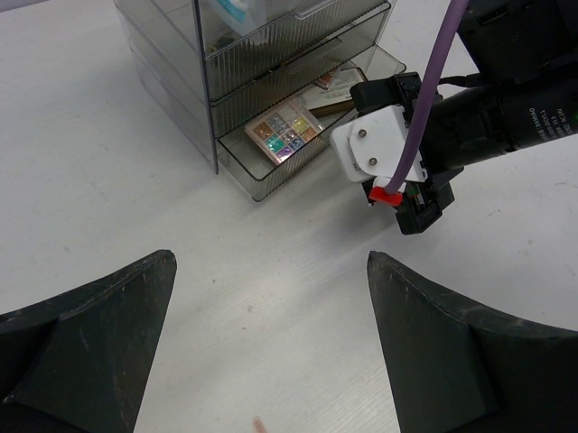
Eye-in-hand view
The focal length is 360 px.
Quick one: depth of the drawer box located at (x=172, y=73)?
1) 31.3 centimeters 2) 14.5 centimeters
1
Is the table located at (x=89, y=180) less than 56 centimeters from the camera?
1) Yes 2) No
1
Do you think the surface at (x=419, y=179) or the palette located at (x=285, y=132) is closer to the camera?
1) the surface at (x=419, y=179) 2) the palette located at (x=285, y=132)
1
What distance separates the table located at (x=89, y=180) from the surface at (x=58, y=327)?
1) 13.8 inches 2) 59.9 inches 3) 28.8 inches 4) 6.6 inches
1
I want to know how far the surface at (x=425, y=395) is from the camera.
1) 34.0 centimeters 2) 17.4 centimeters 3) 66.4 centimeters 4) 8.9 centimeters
4
